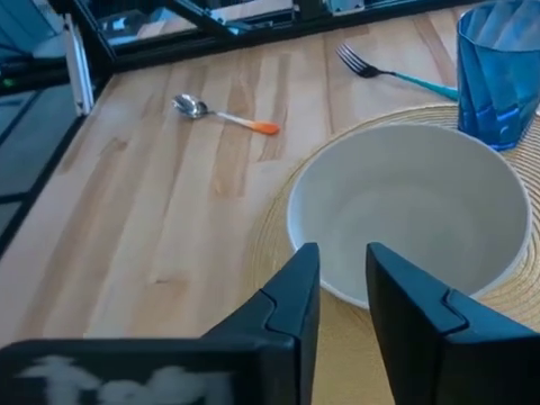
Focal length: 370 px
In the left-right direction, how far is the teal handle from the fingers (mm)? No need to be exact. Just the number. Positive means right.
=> +140
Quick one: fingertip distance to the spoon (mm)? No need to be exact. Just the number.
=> 444
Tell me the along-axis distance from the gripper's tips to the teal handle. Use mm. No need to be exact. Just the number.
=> 352
